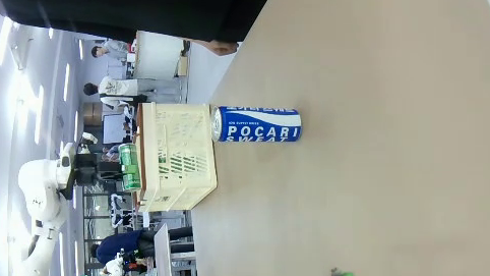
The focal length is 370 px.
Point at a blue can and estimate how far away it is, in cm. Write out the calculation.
Position in the image: (257, 125)
Endpoints: (257, 108), (257, 142)
Apparent size = 142 − 108 = 34 px
Actual size ≈ 4.8 cm
Depth = focal length × actual size ÷ apparent size = 370 × 4.8 ÷ 34 = 52.2 cm
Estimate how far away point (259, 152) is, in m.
0.721
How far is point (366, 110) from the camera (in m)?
0.425
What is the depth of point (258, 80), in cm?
72.9
